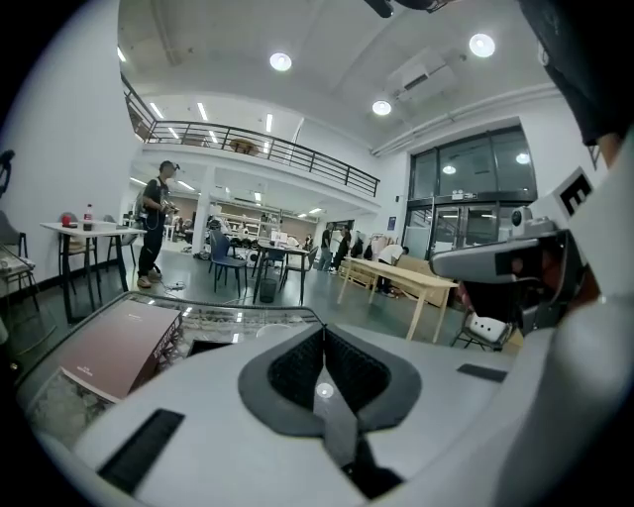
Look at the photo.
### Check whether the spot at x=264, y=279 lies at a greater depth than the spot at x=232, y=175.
No

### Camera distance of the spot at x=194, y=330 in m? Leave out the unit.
0.26

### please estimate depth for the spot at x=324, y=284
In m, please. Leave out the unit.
3.22

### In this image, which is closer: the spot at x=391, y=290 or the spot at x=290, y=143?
spot at x=391, y=290

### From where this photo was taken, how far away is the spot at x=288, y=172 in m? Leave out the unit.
3.58

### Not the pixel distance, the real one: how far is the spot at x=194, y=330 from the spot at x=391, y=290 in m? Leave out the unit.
3.60

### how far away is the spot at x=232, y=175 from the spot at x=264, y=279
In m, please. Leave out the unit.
3.35

